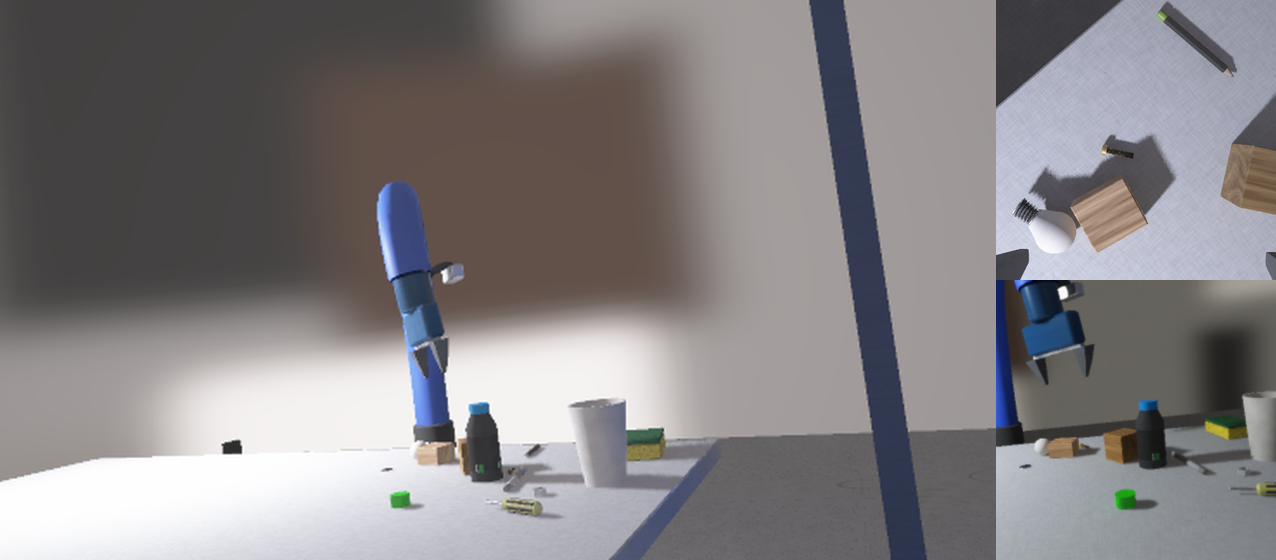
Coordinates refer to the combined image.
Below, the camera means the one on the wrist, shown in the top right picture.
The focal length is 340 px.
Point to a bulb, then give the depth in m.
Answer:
(1047, 227), 0.266 m

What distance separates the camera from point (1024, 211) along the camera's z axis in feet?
0.90

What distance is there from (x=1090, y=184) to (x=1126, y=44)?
12.6 cm

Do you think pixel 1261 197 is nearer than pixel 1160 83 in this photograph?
Yes

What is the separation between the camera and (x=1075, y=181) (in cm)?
29.7

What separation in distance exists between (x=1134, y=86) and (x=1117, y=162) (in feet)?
0.22

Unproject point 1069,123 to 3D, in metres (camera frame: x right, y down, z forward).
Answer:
(-0.058, -0.015, 0.296)

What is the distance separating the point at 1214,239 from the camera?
12.11 inches

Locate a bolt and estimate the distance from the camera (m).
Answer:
[1116, 152], 0.293 m

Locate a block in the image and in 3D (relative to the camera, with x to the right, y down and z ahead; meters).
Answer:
[1108, 213], at (-0.021, 0.058, 0.271)

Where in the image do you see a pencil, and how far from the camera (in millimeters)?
(1193,42), 295 millimeters

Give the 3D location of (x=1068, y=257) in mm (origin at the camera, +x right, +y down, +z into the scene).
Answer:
(-59, 102, 298)

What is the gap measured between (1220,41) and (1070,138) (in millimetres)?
159

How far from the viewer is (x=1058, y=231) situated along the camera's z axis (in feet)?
0.87

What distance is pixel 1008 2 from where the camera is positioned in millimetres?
1072

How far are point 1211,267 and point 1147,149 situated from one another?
12.3 cm

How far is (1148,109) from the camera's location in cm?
30.1

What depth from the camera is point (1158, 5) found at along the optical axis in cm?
29.9

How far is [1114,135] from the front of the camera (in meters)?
0.30

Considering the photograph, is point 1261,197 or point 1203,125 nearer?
point 1261,197
